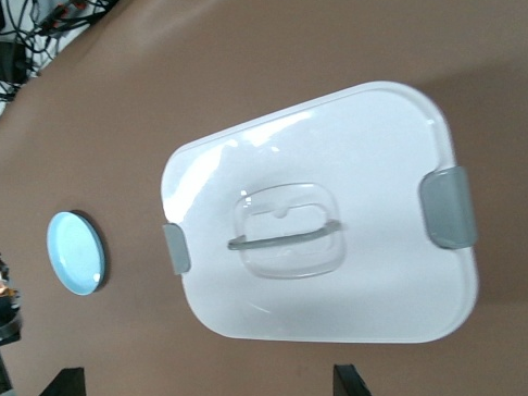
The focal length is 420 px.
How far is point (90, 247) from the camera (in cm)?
87.5
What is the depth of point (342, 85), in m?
0.521
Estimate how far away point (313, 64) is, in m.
0.536
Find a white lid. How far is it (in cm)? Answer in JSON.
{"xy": [311, 213], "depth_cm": 41.3}
